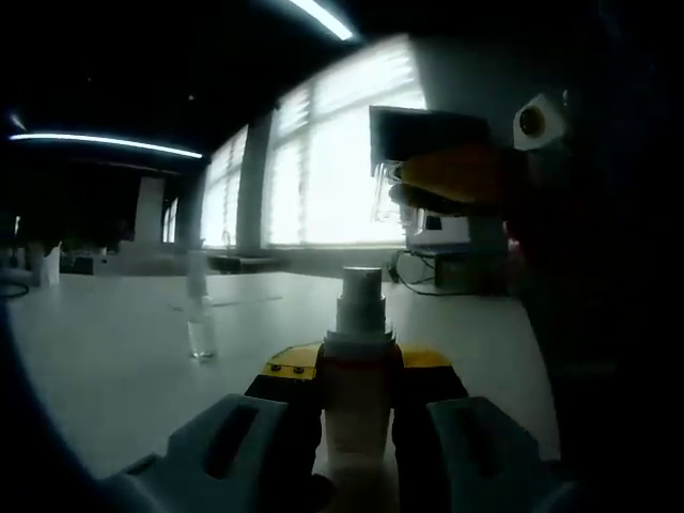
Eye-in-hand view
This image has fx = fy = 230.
Can you tell if pixel (304, 321) is more than 200 mm away from the camera? -> Yes
Does pixel (337, 88) appear deeper in the image than pixel (524, 122)? -> Yes
Need the closer of pixel (346, 177) and pixel (199, 243) to the camera. Use a full sentence. -> Between pixel (346, 177) and pixel (199, 243), the one that comes first in depth is pixel (346, 177).
